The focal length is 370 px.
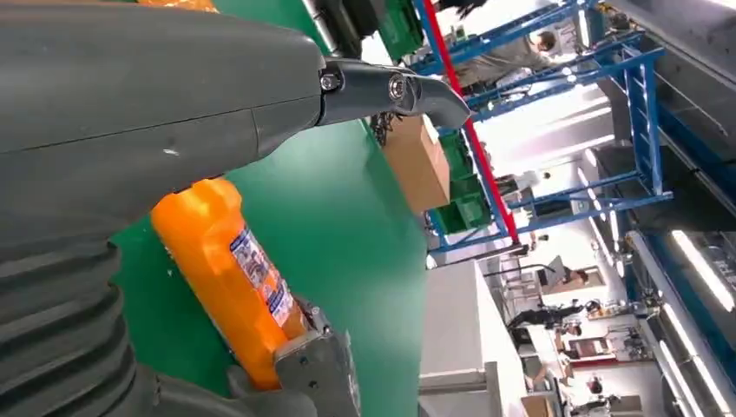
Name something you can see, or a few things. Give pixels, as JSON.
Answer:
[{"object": "orange bottle", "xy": [230, 278]}]

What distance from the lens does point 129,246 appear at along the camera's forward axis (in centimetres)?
32.4
